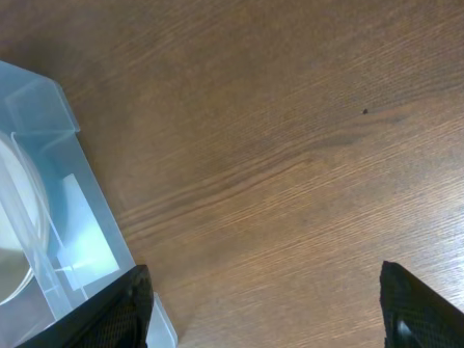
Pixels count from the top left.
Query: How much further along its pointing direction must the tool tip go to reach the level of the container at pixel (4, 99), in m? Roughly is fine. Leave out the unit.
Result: 0.22
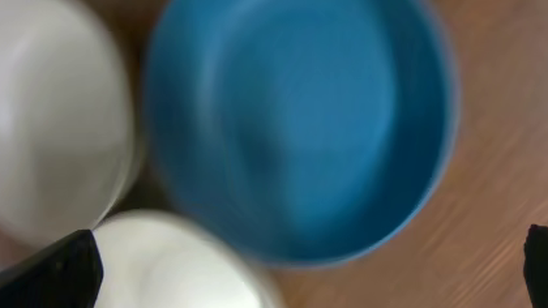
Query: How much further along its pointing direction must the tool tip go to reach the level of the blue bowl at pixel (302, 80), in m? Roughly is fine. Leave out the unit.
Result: 0.20
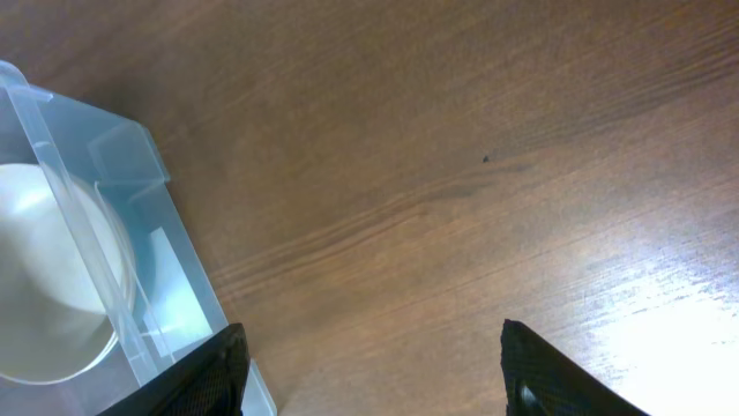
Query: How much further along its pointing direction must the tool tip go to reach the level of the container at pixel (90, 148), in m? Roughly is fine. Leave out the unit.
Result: 0.22
